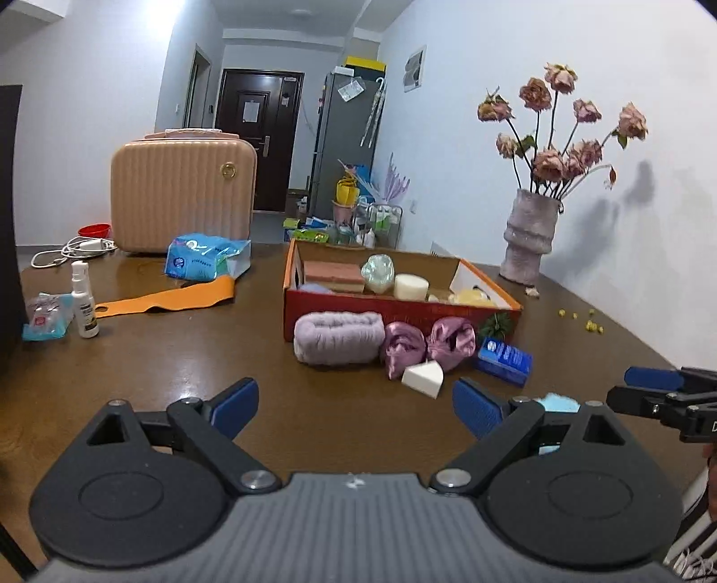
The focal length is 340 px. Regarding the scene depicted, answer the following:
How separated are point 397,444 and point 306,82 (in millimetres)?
4940

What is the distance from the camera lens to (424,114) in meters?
1.91

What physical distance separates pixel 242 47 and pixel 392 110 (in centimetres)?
289.8

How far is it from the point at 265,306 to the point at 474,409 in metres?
0.40

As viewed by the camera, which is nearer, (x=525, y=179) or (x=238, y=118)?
(x=525, y=179)

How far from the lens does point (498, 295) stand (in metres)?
0.50

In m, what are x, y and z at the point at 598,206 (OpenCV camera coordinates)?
(0.673, -0.259, 0.731)

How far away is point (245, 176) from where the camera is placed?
1.875ft

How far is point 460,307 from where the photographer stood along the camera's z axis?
41.1 cm

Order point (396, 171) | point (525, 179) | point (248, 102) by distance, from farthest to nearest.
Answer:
point (248, 102), point (396, 171), point (525, 179)

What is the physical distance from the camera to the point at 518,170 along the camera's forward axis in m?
1.10

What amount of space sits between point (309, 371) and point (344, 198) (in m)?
2.62

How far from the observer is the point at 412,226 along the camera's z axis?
2.08m

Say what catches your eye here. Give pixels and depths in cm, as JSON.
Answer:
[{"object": "pink satin bow", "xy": [428, 345], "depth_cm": 38.8}, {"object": "blue wipes pack", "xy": [204, 258], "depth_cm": 50.3}, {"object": "white wedge sponge", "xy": [424, 379], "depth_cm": 34.7}, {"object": "red cardboard box", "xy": [403, 305], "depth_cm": 39.7}, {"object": "peach suitcase", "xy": [184, 197], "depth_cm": 55.1}, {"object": "blue tissue pack", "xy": [504, 361], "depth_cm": 38.7}]

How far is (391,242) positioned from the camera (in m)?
2.31

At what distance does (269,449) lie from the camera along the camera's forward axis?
0.823 feet

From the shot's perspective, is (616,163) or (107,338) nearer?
(107,338)

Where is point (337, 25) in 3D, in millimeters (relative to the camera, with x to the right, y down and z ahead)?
(-252, -3381, 3105)
